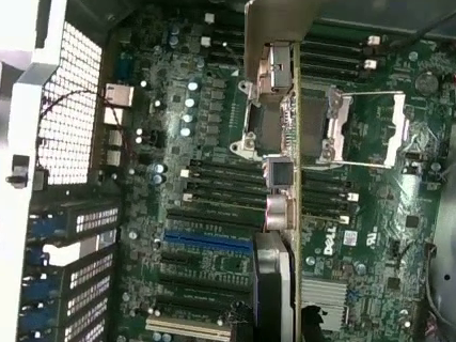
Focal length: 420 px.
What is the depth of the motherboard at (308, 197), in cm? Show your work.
Physical size ≈ 29.8 cm
Edges: (113, 173), (436, 214)
Apparent size = √((436 - 113)² + (214 - 173)²) = 326 px
Distance from the camera = focal length · physical size / apparent size = 420 · 29.8 / 326 = 38.4 cm
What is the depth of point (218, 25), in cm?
37.1
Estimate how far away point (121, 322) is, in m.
0.40
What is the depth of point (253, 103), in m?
0.38
